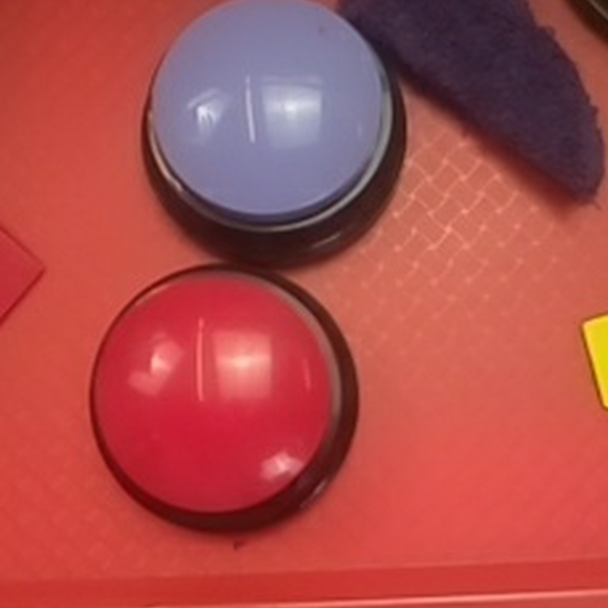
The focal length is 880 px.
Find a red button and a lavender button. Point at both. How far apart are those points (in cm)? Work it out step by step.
Red button: at (221, 388), depth ≈ 26.0 cm
Lavender button: at (269, 107), depth ≈ 25.9 cm
Difference across the image ≈ 8.5 cm
Depth difference = 26.0 - 25.9 = 0.1 cm
Distance = √(difference across the image² + depth difference²) = √(8.5² + 0.1²) = 8.5 cm
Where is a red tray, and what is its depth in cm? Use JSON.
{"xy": [404, 556], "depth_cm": 29.4}
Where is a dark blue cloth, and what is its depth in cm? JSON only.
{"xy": [479, 22], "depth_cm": 28.7}
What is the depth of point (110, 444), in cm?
26.7
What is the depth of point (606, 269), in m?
0.299
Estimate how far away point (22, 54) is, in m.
0.297
